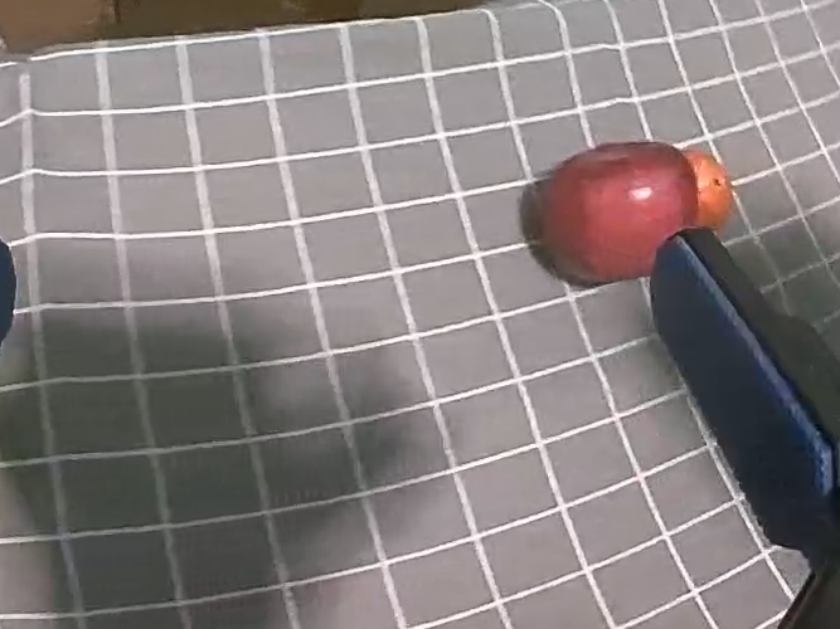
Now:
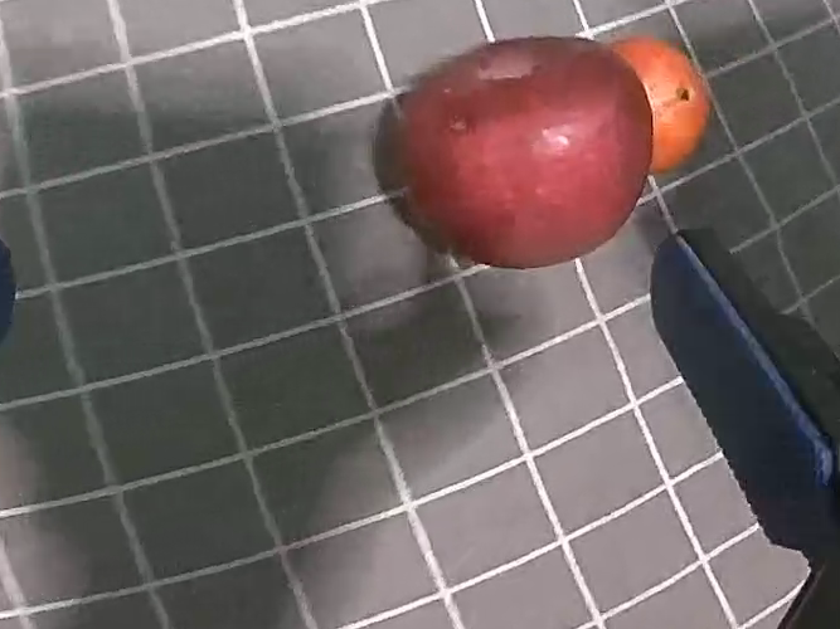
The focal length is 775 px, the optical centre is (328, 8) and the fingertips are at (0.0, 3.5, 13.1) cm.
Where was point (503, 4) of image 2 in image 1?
[600, 130]
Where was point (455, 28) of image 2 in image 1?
[570, 142]
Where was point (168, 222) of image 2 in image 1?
[388, 250]
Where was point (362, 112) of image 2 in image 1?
[513, 191]
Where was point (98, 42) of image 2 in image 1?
[341, 132]
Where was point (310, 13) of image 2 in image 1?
[482, 126]
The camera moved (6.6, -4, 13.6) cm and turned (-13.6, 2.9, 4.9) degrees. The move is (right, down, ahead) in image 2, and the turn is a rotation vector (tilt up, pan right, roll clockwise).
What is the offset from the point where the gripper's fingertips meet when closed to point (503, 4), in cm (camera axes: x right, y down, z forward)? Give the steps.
Match in image 1: (600, 130)
Lens distortion: too large to triangulate
Depth ≈ 27.4 cm
Right of the camera = (x - centre x) * depth / focal length = (503 - 328) * 27.4 / 775 = 6.2 cm
Down from the camera = (y - centre y) * depth / focal length = (4 - 8) * 27.4 / 775 = -0.1 cm
From the fingertips = (right, down, depth) - fingertips = (6.2, -0.1, 27.4) - (0.0, 3.5, 13.1) = (6.2, -3.6, 14.3) cm
Is that point where the fingertips would close? no
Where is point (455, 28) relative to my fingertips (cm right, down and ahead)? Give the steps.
Match in image 1: (570, 142)
Lens distortion: too large to triangulate
Depth ≈ 26.8 cm
Right of the camera = (x - centre x) * depth / focal length = (455 - 328) * 26.8 / 775 = 4.4 cm
Down from the camera = (y - centre y) * depth / focal length = (28 - 8) * 26.8 / 775 = 0.7 cm
From the fingertips = (right, down, depth) - fingertips = (4.4, 0.7, 26.8) - (0.0, 3.5, 13.1) = (4.4, -2.8, 13.7) cm
Is that point where the fingertips would close? no
